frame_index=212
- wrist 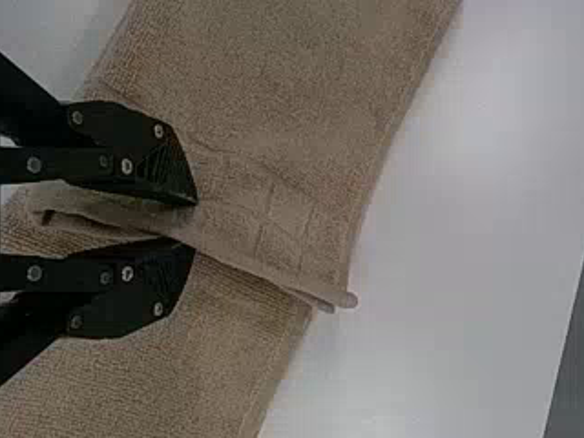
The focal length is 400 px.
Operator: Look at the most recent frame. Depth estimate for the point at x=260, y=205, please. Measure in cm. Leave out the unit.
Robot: 23.0
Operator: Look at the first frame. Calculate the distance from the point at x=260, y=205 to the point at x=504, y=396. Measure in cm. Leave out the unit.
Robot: 25.3
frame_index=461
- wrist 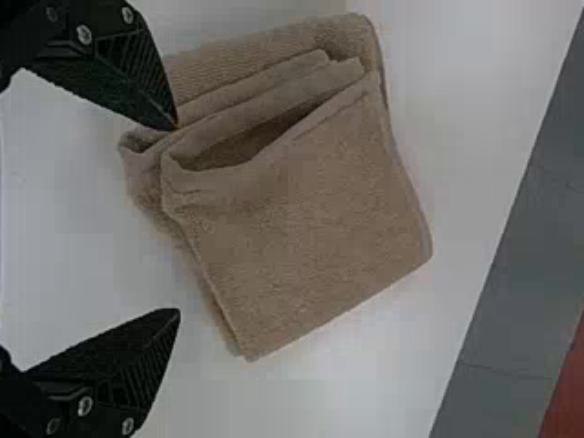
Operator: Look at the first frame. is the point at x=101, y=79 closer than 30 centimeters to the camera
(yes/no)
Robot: yes
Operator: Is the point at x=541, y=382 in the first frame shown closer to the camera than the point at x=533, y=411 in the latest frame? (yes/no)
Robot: yes
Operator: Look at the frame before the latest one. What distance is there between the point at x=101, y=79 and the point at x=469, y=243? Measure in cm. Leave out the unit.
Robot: 26.8
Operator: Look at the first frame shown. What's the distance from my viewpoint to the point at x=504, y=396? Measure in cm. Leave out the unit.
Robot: 30.3
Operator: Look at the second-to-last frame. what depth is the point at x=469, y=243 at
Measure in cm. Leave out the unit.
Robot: 29.9
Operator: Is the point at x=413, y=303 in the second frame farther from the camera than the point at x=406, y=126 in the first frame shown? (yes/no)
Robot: yes
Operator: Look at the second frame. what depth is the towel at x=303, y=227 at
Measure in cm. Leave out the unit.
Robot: 27.8
